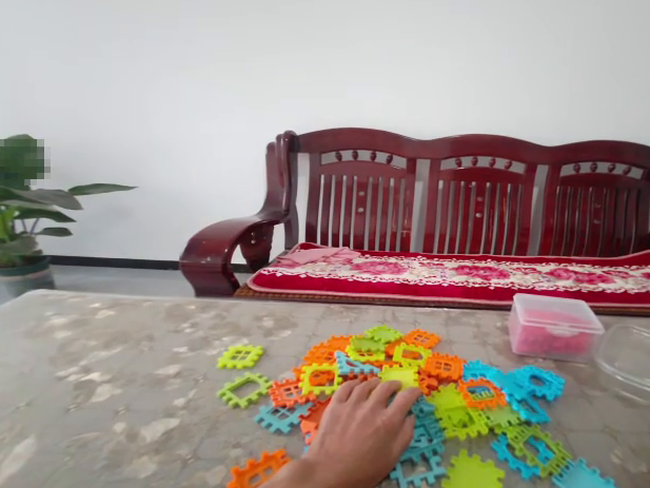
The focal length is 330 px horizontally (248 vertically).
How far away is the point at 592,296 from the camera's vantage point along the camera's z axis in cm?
82.9

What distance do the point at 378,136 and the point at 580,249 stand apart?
107.7 cm

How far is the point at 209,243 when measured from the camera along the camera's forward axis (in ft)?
3.325

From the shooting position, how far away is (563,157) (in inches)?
45.68

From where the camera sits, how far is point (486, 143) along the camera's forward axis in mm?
1224

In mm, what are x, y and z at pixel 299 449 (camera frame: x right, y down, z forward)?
(-23, 287, 373)

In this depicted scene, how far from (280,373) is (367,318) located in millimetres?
193

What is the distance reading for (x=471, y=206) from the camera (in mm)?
1294

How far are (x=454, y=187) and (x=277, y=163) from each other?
2.371 ft

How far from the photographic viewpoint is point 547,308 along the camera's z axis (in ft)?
1.530

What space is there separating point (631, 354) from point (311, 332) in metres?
0.500

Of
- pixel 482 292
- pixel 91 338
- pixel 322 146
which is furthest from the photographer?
pixel 322 146

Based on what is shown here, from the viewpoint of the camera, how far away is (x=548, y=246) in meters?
1.252

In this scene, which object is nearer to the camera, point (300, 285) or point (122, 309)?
point (122, 309)

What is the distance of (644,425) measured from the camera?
0.330m

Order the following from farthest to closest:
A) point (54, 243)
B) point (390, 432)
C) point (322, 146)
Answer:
point (54, 243) > point (322, 146) > point (390, 432)

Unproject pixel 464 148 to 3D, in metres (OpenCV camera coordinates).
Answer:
(0.562, -0.519, 1.253)

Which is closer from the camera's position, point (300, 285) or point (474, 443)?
point (474, 443)

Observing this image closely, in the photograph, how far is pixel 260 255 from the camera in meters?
1.294

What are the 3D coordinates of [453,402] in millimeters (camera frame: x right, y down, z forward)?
(155, 257, 384)

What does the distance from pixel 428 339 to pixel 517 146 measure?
3.796 ft

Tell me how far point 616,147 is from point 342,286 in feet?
4.393
